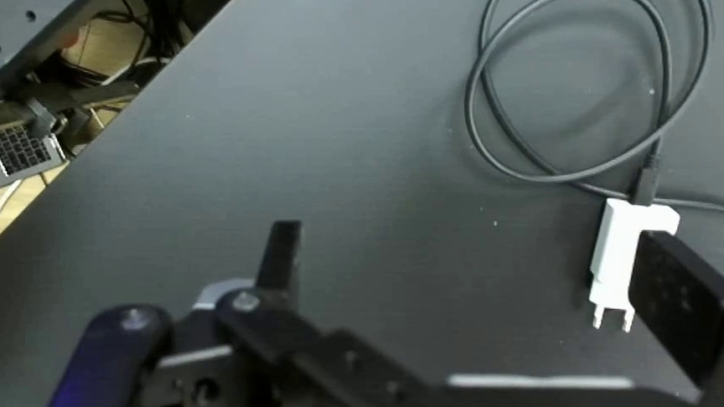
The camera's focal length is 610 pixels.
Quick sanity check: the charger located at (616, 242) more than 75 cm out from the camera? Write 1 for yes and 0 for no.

0

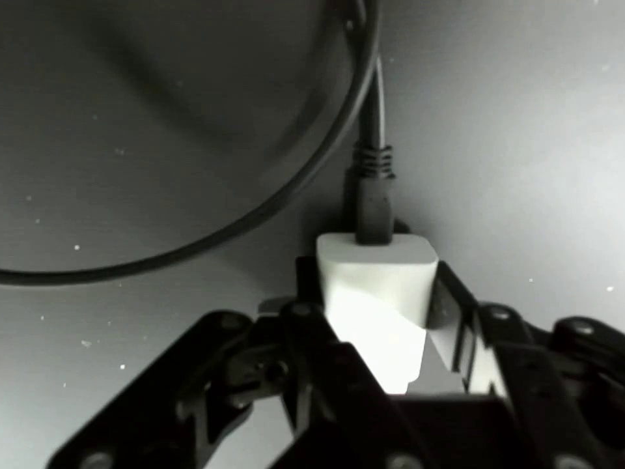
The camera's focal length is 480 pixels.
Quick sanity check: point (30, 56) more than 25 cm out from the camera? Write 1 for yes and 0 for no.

0

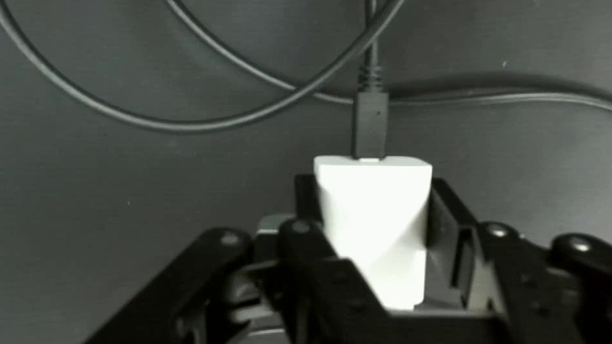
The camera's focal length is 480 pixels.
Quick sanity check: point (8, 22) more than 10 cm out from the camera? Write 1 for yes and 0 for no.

1

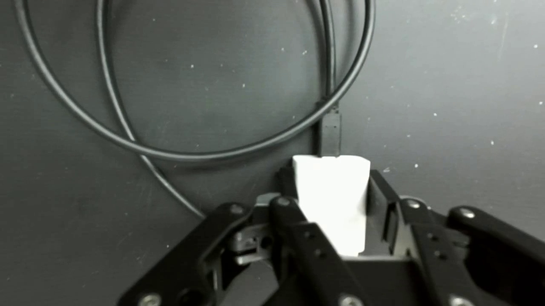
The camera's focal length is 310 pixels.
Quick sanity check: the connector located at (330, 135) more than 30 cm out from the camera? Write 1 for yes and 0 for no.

0

